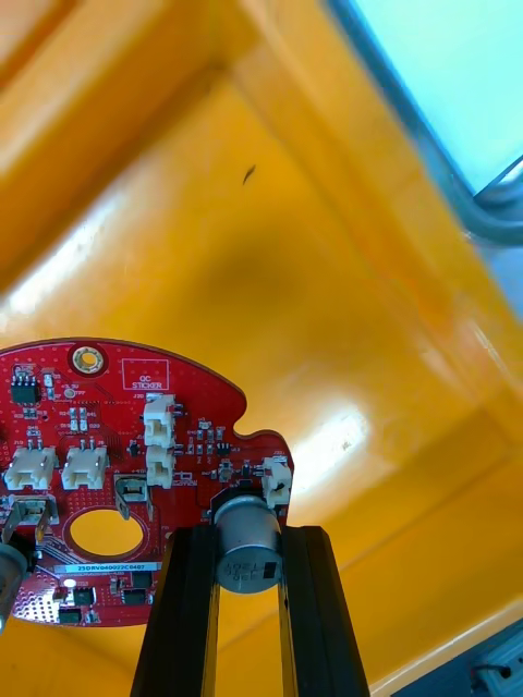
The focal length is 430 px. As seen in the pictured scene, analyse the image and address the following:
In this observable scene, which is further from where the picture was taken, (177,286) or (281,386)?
(281,386)

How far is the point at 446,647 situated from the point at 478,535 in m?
0.060

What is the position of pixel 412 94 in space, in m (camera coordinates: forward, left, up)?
(0.180, -0.069, 0.104)

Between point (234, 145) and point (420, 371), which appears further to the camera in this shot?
point (420, 371)

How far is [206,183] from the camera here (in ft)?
0.615

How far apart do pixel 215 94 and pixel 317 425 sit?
169 millimetres

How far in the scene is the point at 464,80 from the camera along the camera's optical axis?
180 mm

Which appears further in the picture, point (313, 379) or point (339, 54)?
point (313, 379)

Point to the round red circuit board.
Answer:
(109, 467)

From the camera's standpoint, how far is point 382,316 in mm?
217

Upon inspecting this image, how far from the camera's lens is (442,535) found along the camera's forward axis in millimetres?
253

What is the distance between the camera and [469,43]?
17.4 centimetres

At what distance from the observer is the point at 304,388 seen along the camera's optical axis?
0.227m

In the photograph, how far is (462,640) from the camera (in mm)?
217

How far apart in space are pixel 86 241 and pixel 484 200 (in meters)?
0.183

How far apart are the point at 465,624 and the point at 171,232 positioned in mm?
245

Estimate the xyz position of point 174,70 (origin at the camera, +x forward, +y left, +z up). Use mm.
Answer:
(161, 29, 102)

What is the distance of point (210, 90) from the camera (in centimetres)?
17.5
